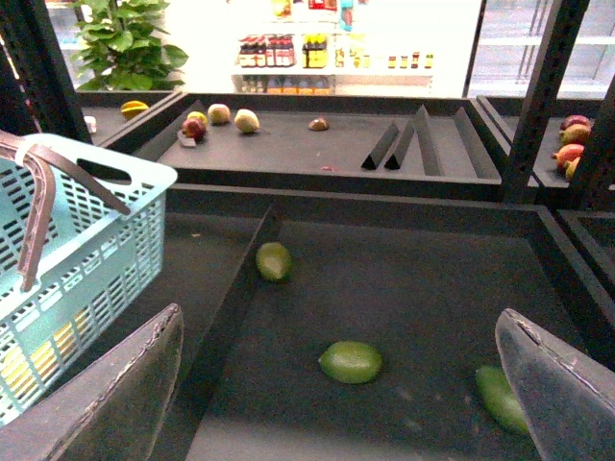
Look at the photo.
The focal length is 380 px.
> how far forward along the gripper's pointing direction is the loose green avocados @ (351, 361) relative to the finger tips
288 mm
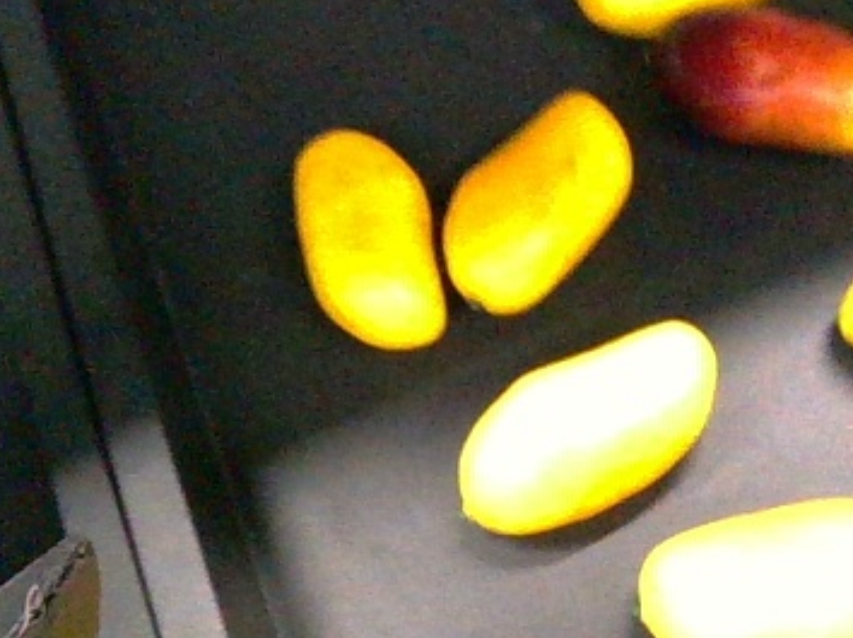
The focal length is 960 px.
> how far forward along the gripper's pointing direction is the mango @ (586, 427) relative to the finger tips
247 mm
